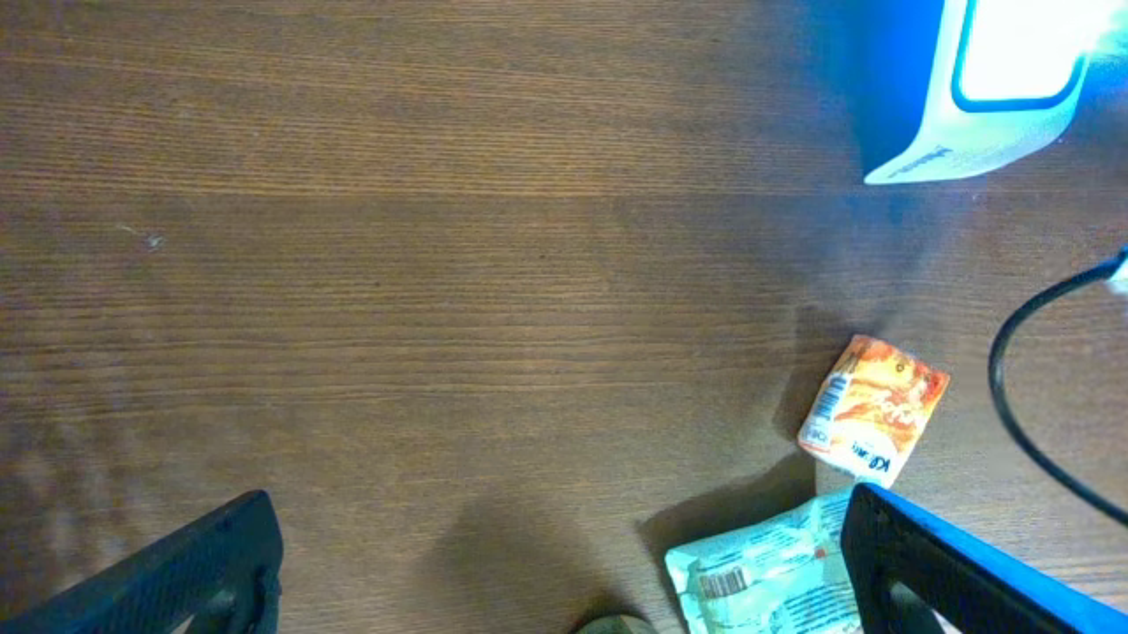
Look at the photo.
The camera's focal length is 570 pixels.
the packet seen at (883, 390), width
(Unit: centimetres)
6.0

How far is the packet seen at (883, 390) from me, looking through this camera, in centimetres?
32.0

